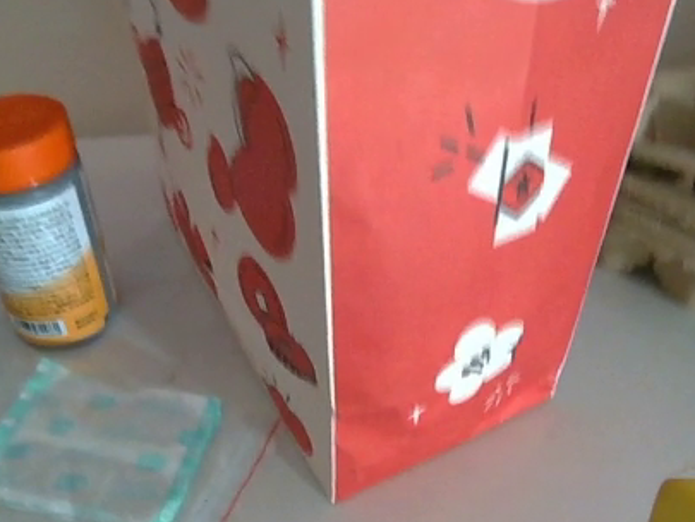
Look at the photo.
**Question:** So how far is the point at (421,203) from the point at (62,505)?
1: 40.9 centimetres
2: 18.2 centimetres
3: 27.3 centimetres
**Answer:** 2

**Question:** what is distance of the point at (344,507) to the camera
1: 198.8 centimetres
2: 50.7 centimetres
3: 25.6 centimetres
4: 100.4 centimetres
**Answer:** 3

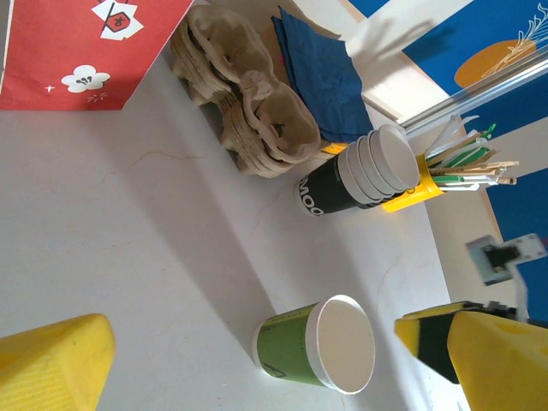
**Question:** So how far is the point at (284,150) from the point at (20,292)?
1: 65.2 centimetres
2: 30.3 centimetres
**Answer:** 2

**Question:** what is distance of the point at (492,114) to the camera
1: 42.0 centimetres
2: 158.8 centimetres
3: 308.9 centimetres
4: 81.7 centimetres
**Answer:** 4

